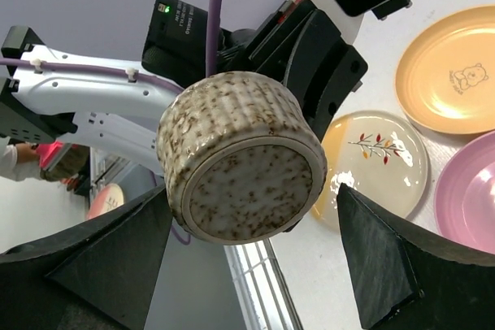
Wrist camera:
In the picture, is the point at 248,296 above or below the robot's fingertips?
below

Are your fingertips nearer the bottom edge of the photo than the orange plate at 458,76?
yes

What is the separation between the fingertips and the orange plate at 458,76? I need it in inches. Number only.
17.5

